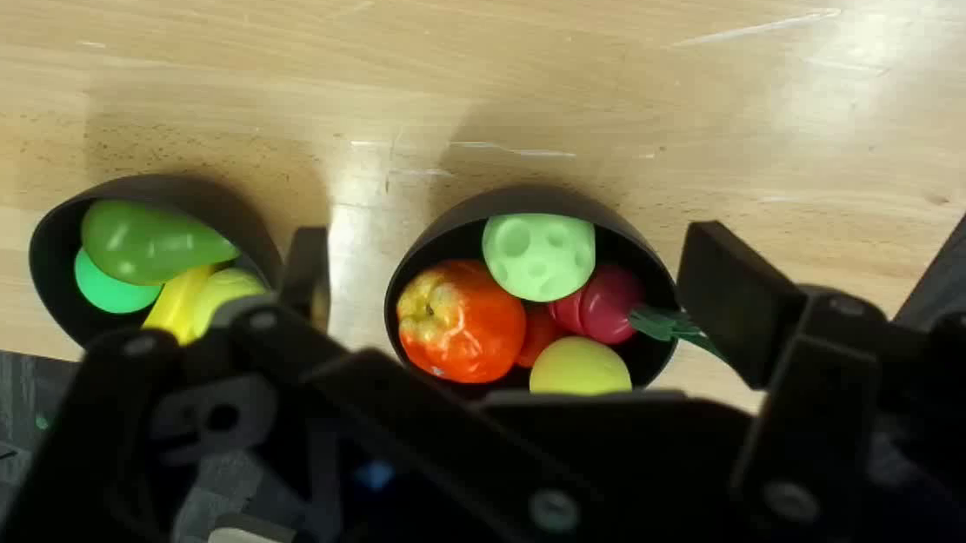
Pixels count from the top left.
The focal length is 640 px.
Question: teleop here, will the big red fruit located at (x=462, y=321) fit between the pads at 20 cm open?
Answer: Yes.

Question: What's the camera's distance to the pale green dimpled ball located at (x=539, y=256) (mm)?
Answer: Estimated at 355 mm.

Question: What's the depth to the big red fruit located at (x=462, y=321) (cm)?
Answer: Approximately 36.3 cm.

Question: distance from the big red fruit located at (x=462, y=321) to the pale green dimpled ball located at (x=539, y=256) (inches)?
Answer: Approximately 2.2 in.

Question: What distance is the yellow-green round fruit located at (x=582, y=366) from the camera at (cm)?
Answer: Looks like 37.2 cm.

